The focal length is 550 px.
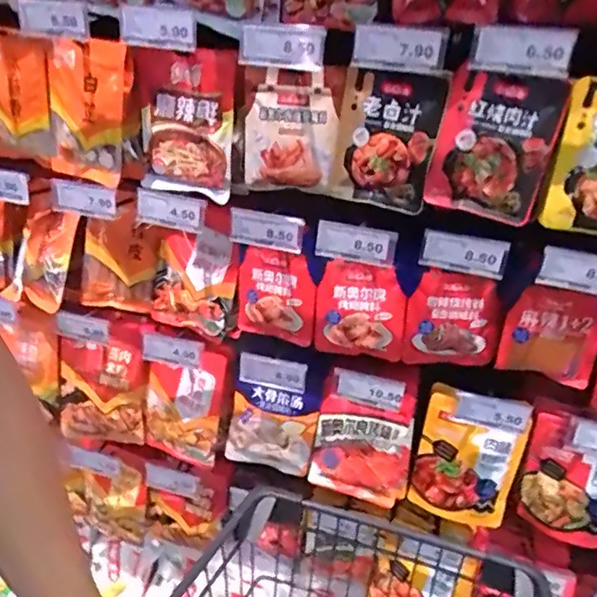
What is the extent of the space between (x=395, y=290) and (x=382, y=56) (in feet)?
1.02

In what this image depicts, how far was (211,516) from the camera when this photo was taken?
1.06m

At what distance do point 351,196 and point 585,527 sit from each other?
602mm

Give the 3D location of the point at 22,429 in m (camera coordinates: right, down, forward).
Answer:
(-0.182, 0.087, 0.365)

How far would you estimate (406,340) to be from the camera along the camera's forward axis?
80.4cm

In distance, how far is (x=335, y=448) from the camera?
880mm

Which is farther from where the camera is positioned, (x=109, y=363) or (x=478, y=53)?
(x=109, y=363)

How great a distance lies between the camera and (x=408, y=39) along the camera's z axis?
626 mm

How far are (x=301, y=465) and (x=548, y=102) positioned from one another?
64.2 centimetres

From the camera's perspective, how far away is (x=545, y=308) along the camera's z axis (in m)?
0.78

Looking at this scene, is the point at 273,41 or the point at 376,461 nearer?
the point at 273,41

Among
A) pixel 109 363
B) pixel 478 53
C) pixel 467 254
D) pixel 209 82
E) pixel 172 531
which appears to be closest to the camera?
pixel 478 53

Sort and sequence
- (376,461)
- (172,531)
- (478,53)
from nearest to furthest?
(478,53) → (376,461) → (172,531)

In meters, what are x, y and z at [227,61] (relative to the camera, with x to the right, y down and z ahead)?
(-0.098, -0.324, 0.757)

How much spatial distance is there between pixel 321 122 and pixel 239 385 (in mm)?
431

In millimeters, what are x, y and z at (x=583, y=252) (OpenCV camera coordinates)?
(348, -56, 676)

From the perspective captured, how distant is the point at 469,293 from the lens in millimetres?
760

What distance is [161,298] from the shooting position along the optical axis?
935 mm

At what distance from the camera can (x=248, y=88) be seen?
29.81 inches

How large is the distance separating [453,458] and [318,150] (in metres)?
0.50

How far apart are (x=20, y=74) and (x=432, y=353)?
0.75 m

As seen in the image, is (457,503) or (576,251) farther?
(457,503)

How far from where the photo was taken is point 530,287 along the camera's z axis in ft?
2.45
